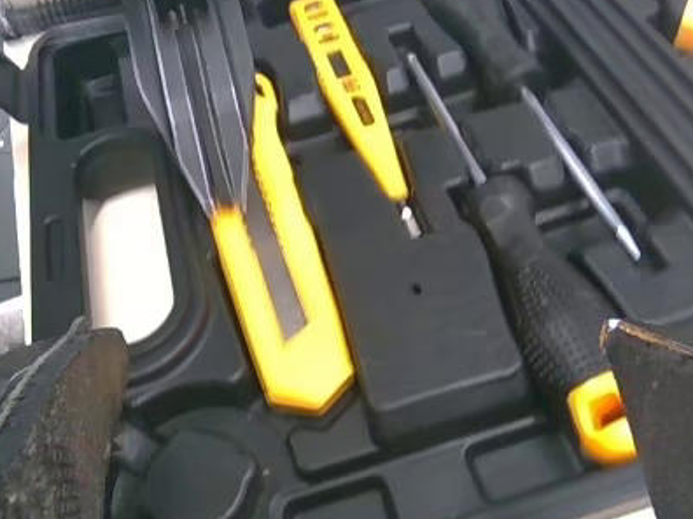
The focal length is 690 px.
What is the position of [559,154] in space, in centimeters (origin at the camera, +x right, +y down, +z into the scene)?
(6.2, -3.1, 20.5)

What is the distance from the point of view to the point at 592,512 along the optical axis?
0.14 meters

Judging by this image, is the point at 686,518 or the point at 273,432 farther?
the point at 273,432

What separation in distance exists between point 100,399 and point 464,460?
10.1 cm

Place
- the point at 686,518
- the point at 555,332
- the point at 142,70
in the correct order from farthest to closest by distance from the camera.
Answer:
the point at 142,70 > the point at 555,332 > the point at 686,518

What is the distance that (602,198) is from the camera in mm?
195

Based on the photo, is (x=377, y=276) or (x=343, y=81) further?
(x=343, y=81)

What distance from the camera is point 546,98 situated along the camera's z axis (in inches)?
8.60

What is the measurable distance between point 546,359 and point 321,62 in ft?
0.43

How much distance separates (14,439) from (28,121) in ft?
0.63

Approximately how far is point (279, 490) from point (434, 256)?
0.07 m

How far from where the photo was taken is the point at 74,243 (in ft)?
0.65

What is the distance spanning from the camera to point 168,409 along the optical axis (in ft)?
0.57

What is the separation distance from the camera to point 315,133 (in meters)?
0.23

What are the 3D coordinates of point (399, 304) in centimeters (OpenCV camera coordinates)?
(1.4, 1.2, 17.8)

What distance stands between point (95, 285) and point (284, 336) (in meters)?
0.07

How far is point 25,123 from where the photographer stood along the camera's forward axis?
22.8 centimetres

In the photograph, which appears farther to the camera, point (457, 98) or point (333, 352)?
point (457, 98)

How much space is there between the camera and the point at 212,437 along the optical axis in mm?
166

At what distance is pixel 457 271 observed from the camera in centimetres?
18.3

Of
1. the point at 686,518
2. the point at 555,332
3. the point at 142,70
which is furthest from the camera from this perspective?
the point at 142,70

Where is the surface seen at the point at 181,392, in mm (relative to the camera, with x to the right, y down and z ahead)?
(-42, 34, 171)

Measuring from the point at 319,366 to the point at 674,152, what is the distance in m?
0.11
